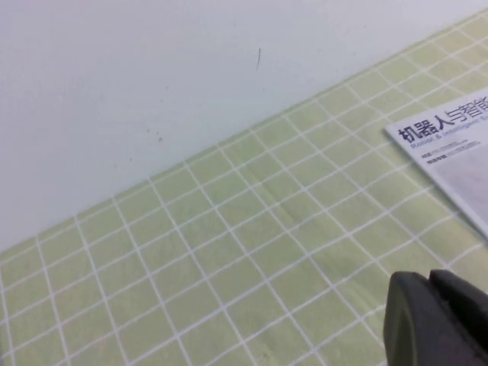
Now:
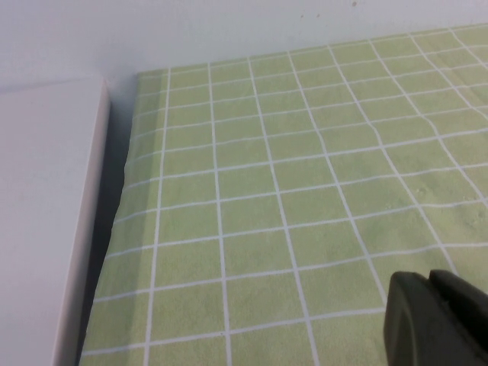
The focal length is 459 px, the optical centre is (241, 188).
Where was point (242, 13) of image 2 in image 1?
[53, 185]
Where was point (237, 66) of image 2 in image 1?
[67, 232]
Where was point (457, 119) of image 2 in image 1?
[277, 250]
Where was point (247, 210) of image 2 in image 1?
out of view
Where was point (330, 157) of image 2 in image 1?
[181, 337]
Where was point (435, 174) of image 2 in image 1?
[272, 329]
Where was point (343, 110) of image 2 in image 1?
[180, 266]
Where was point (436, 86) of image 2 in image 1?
[253, 211]
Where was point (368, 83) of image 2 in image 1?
[195, 223]
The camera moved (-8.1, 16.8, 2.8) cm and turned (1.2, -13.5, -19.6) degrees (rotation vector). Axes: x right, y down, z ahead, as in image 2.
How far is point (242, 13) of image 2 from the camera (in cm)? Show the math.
In image 1: (53, 185)
Lens distortion: small
With the camera's turn undone = (53, 185) rotated by (-1.2, 13.5, 19.6) degrees = (178, 153)
Parallax in y = 153 - 13 = 140 px
Pixels from centre = 153 - 188 = -35 px
Depth = (focal length × move down - pixels from centre × move ahead) / parallax = (459 × 16.8 - (-35) × 2.8) / 140 = (7711.2 - (-98)) / 140 = 7809.2 / 140 = 55.8 cm
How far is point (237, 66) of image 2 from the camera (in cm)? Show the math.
In image 1: (67, 232)
Lens distortion: small
With the camera's turn undone = (67, 232) rotated by (-1.2, 13.5, 19.6) degrees = (175, 199)
Parallax in y = 199 - 66 = 133 px
Pixels from centre = 199 - 188 = 11 px
Depth = (focal length × move down - pixels from centre × move ahead) / parallax = (459 × 16.8 - 11 × 2.8) / 133 = (7711.2 - 30.8) / 133 = 7680.4 / 133 = 57.7 cm
